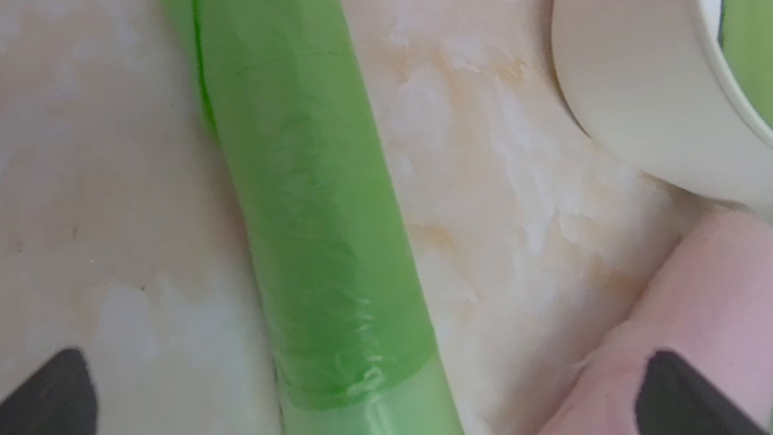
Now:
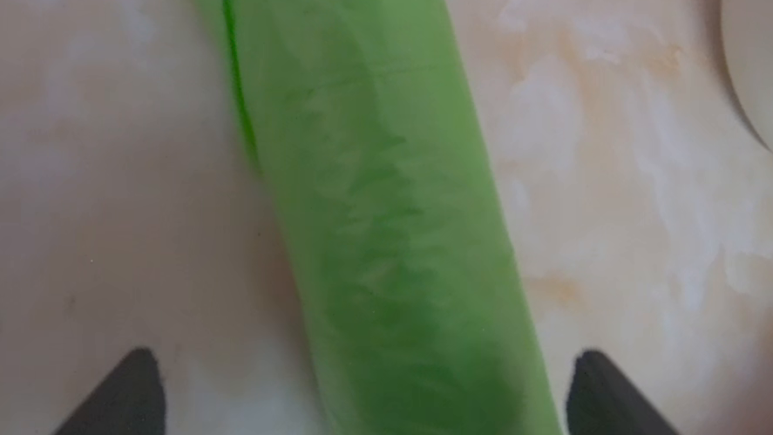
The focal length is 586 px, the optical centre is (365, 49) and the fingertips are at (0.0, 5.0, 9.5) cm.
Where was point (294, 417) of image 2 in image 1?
[240, 319]
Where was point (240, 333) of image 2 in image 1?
[198, 256]
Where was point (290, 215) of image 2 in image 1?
[238, 153]
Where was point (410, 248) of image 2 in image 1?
[319, 166]
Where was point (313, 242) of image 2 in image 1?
[254, 168]
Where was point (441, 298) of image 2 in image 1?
[340, 199]
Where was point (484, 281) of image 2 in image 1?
[370, 194]
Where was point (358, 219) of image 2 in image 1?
[284, 148]
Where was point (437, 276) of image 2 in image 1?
[337, 186]
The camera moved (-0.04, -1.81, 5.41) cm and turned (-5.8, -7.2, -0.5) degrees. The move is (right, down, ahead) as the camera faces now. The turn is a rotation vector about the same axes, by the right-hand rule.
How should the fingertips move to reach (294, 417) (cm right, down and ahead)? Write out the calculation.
Match in image 1: (240, 319)
Lens distortion: small
With the camera's turn undone = (240, 319) rotated by (5.8, 7.2, 0.5) degrees = (317, 245)
Disparity in y = 245 - 417 = -172 px
Pixels from centre = 245 - 49 = 196 px
Depth = (focal length × move down - pixels from centre × move ahead) / disparity = (586 × (-1.81) - 196 × 5.41) / (-172) = (-1060.66 - 1060.36) / (-172) = -2121.02 / (-172) = 12.3 cm
Right of the camera ≈ -1.5 cm
Down from the camera ≈ 7.2 cm
From the fingertips = (right, down, depth) - fingertips = (-1.5, 7.2, 12.3) - (0.0, 5.0, 9.5) = (-1.5, 2.2, 2.8) cm
Is that point where the fingertips would close? no
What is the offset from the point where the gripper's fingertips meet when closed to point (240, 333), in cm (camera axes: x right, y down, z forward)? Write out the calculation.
Match in image 1: (198, 256)
Lens distortion: small
With the camera's turn undone = (198, 256) rotated by (5.8, 7.2, 0.5) degrees = (278, 186)
Disparity in y = 186 - 333 = -147 px
Pixels from centre = 186 - 49 = 137 px
Depth = (focal length × move down - pixels from centre × move ahead) / disparity = (586 × (-1.81) - 137 × 5.41) / (-147) = (-1060.66 - 741.17) / (-147) = -1801.83 / (-147) = 12.3 cm
Right of the camera ≈ -2.6 cm
Down from the camera ≈ 5.5 cm
From the fingertips = (right, down, depth) - fingertips = (-2.6, 5.5, 12.3) - (0.0, 5.0, 9.5) = (-2.6, 0.5, 2.8) cm
Is that point where the fingertips would close? no
